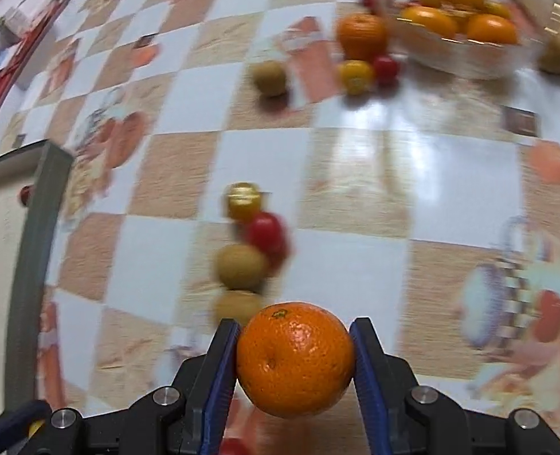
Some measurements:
<question>Which has the larger depth value, pixel (240,291) or pixel (177,247)?</question>
<answer>I think pixel (177,247).</answer>
<question>Which has the larger depth value, pixel (12,324) or pixel (389,203)?</question>
<answer>I think pixel (12,324).</answer>
<question>Along the viewing direction, how far away is pixel (376,181)?</question>
<answer>18.8 cm.</answer>
<question>How far away does pixel (307,164) sit from the point where this was shot?</question>
<answer>Looks like 20.5 cm.</answer>
<question>i need the depth for pixel (130,396)</question>
<answer>About 19.3 cm from the camera.</answer>
